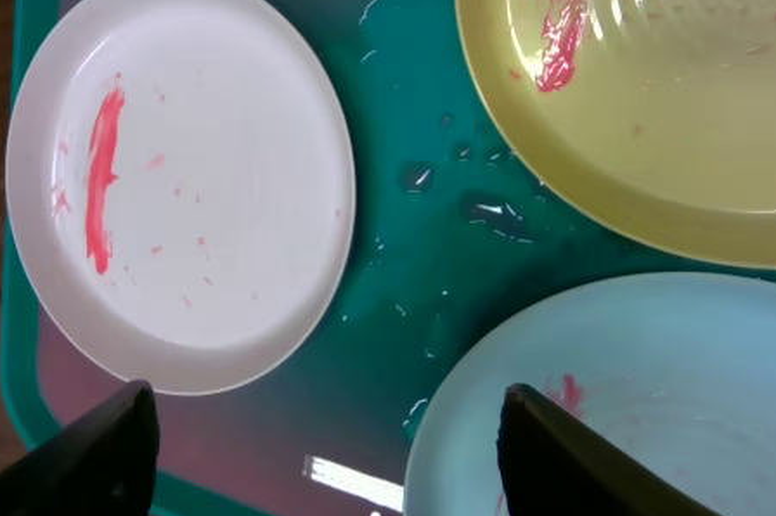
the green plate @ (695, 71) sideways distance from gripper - Right by 12.0 cm
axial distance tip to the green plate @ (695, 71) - 11.2 cm
